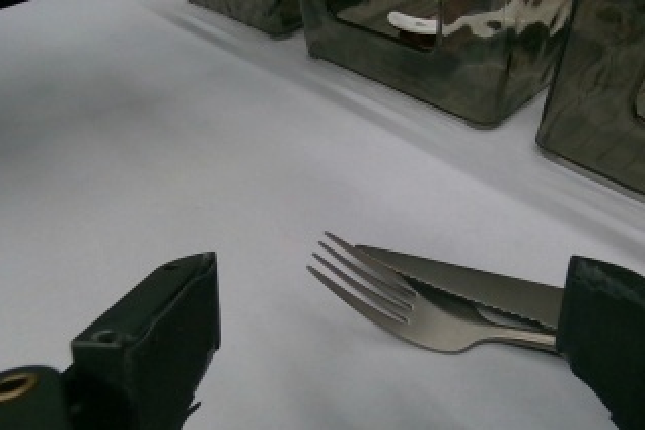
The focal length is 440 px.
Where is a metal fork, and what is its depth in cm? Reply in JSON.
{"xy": [428, 319], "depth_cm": 15.3}
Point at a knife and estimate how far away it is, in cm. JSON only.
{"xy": [522, 299], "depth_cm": 15.0}
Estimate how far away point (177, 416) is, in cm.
7.4
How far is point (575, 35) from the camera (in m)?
0.16
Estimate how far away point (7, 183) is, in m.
0.24
